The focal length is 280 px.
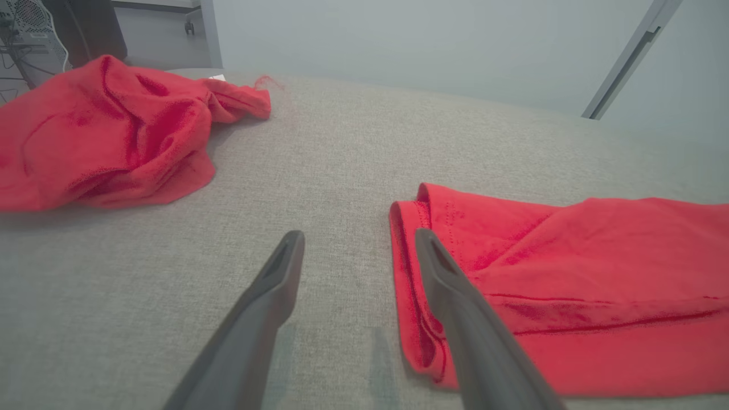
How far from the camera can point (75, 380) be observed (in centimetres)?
11.9

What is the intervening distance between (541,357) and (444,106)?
303mm

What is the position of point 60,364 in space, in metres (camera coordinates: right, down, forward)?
(-0.140, 0.077, 0.122)

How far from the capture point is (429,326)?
0.14m

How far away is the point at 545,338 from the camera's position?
0.15 metres

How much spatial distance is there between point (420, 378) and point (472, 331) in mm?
91

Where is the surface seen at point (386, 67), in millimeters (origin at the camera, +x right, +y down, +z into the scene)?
(58, -313, 671)

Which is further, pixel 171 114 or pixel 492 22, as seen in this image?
pixel 492 22

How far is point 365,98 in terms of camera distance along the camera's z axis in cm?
35.3

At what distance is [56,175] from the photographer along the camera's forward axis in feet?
0.48

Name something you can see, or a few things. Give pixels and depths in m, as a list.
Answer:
- pale wall (398, 40): 0.629 m

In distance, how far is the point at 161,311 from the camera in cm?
14.3

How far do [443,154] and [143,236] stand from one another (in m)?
0.24

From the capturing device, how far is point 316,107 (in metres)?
0.32

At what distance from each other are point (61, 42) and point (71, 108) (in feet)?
3.12

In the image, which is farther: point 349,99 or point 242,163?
point 349,99

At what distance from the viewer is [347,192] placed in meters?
0.22

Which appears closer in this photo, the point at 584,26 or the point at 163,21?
the point at 584,26
